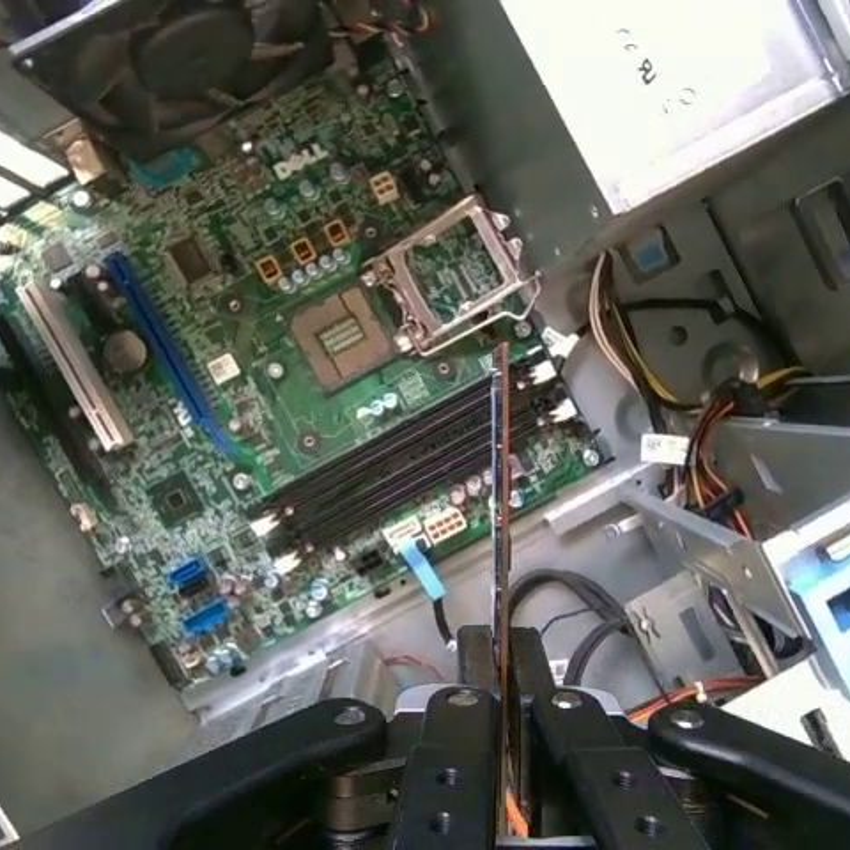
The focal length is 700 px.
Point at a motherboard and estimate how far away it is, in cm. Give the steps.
Position in the image: (239, 344)
Edges: (61, 488), (516, 251)
Size in the image = sqrt((516 - 61)^2 + (488 - 251)^2) = 513 px
Physical size: about 24.7 cm
Depth = focal length * physical size / size in the image = 700 * 24.7 / 513 = 33.7 cm
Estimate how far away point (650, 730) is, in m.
0.106
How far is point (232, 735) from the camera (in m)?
0.306
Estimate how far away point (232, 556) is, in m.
0.346
